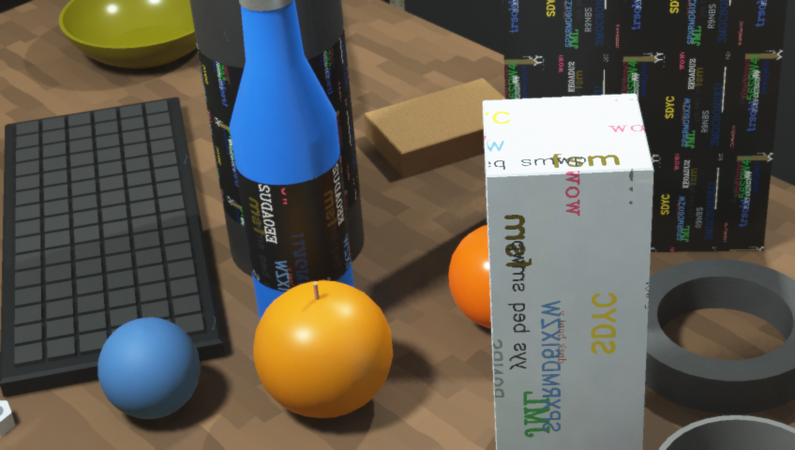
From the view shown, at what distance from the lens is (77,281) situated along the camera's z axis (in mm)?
915

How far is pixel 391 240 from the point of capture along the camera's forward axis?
95.8cm

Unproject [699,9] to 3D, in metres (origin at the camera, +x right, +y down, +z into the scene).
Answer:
(0.171, -0.122, 0.828)

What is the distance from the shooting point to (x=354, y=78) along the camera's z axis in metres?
1.14

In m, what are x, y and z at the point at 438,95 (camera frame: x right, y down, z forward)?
(0.030, -0.094, 1.066)

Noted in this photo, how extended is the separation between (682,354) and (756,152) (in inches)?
5.79

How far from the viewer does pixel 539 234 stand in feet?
2.12

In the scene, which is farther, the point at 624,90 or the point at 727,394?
the point at 624,90

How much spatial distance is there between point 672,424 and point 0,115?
593mm

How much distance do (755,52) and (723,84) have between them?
0.087 feet

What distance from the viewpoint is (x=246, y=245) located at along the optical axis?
3.023 ft

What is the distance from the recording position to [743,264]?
872 millimetres

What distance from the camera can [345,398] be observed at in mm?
789

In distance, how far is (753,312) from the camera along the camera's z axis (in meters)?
0.87

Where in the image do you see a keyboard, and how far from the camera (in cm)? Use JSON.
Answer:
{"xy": [98, 241], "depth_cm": 94.9}

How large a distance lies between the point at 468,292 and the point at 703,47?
0.641 ft

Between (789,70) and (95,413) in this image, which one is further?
(789,70)

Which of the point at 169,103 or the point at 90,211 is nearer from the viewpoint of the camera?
the point at 90,211
